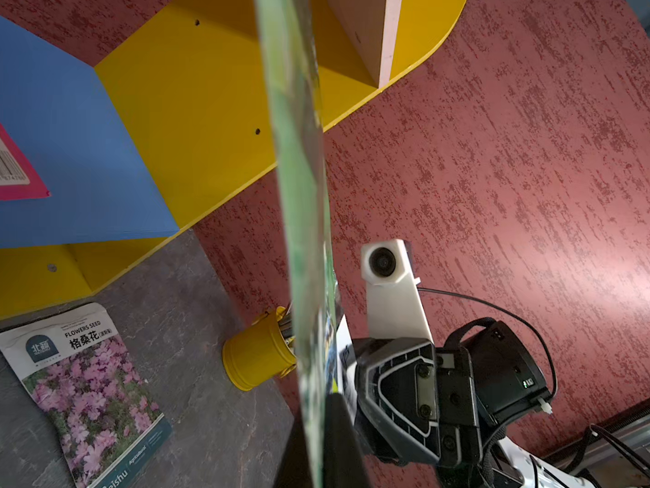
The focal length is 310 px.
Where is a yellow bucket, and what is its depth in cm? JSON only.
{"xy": [256, 355], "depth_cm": 50.7}
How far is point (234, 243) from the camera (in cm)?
70.8
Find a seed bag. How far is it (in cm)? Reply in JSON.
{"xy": [67, 356], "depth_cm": 30.4}
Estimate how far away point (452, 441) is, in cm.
19.1
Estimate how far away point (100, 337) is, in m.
0.345
